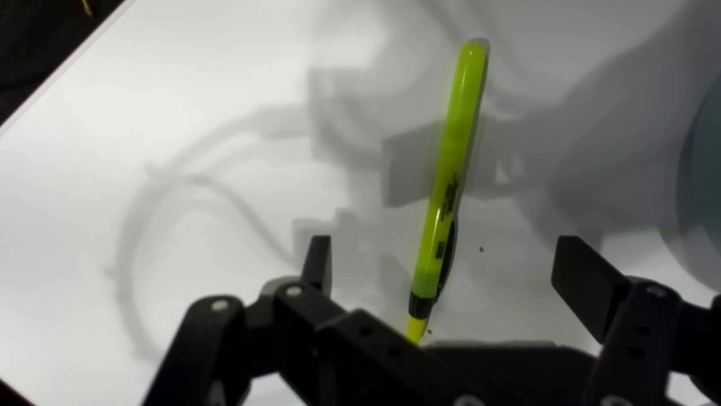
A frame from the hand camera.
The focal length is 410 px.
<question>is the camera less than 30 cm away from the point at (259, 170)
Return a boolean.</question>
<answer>true</answer>
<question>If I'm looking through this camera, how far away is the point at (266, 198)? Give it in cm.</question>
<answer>20.4</answer>
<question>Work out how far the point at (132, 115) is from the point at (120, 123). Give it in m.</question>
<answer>0.007</answer>
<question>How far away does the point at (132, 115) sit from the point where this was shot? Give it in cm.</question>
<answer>19.1</answer>
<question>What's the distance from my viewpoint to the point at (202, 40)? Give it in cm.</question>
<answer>18.1</answer>
